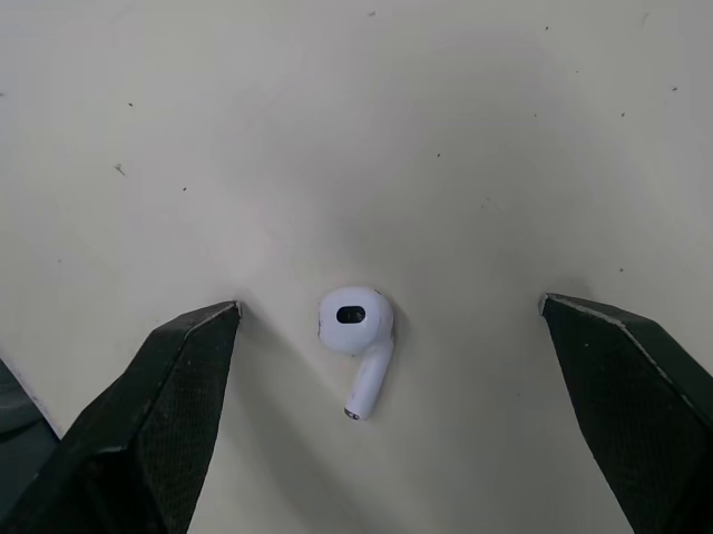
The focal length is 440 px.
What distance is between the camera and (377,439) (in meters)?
0.112

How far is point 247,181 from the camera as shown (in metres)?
0.109

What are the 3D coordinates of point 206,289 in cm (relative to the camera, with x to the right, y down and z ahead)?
(-3.9, 0.5, 11.2)

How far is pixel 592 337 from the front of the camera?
81mm

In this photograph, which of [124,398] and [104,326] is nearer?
[124,398]

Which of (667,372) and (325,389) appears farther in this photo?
(325,389)

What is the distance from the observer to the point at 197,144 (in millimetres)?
110

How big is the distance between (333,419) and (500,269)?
2.24 inches

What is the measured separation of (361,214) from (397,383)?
0.044 meters

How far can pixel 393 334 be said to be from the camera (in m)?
0.110

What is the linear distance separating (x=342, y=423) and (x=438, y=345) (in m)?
0.031

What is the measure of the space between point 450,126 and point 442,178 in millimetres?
13

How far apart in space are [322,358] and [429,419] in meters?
0.032

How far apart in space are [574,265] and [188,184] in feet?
0.325

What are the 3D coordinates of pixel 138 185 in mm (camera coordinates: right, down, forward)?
(-56, -22, 111)

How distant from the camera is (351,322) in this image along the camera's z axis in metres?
0.102

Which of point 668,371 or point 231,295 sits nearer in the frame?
point 668,371

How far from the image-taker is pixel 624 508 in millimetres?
74

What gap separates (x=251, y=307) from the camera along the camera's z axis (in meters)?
0.111

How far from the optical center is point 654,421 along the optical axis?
0.211 ft

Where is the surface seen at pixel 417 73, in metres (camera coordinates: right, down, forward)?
(0.015, -0.048, 0.106)
